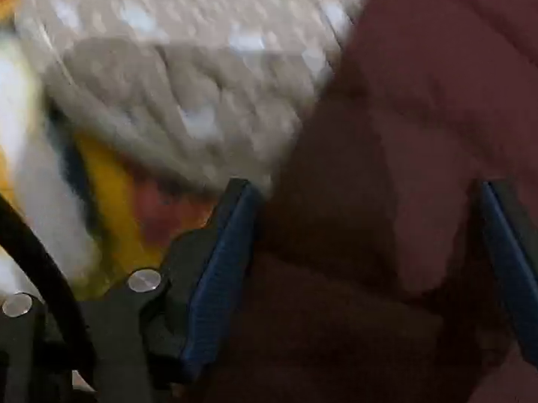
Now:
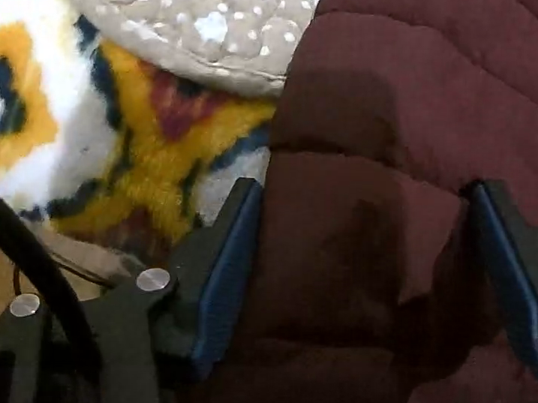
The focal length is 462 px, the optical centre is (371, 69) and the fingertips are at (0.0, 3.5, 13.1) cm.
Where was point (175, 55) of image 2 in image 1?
[155, 150]
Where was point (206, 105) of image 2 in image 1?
[191, 206]
